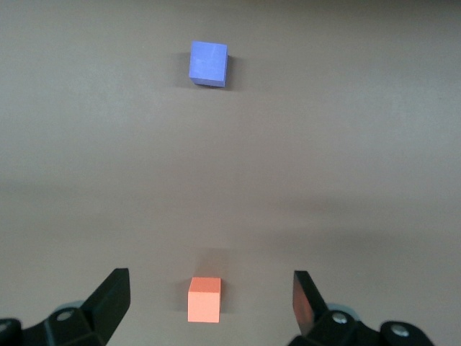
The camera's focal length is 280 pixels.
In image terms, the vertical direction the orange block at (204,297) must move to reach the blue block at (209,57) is up.
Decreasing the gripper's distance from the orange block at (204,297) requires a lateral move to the left.
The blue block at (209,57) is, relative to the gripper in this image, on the left.
